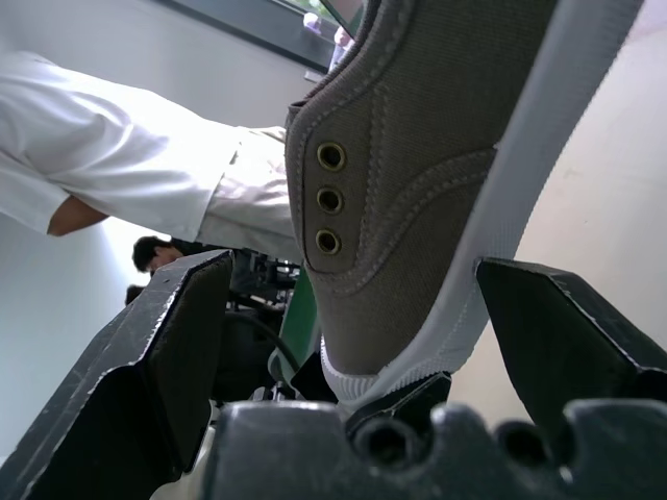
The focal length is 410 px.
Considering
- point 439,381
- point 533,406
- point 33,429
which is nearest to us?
point 33,429

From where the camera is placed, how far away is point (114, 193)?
86.4cm

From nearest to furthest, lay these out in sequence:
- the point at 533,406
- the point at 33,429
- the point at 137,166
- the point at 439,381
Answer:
the point at 33,429, the point at 533,406, the point at 439,381, the point at 137,166

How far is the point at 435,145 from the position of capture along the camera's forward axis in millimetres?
95

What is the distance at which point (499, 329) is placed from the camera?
9.2 cm

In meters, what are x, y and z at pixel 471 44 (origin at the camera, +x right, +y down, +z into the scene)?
(0.030, -0.043, 0.086)

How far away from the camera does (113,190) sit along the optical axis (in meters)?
0.87

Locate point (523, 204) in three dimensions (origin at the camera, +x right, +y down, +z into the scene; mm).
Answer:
(48, -11, 100)

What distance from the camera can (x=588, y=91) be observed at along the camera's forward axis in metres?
0.09

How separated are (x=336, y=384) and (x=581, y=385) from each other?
9.5 cm

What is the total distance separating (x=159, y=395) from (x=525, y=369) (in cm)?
6.9

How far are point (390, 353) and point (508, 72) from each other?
3.32 inches

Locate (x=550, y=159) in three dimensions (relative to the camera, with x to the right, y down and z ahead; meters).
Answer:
(0.053, -0.021, 0.096)

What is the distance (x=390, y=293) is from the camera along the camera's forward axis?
0.380 ft

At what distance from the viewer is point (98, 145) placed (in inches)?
34.17

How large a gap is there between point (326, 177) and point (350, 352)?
0.203ft

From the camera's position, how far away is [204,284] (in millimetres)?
81

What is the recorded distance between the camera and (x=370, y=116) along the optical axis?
9.5cm

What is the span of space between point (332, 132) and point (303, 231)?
30 mm

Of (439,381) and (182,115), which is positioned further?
(182,115)

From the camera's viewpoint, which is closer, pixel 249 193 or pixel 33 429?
pixel 33 429

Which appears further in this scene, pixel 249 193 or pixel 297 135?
pixel 249 193

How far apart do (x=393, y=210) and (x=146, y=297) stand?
60mm
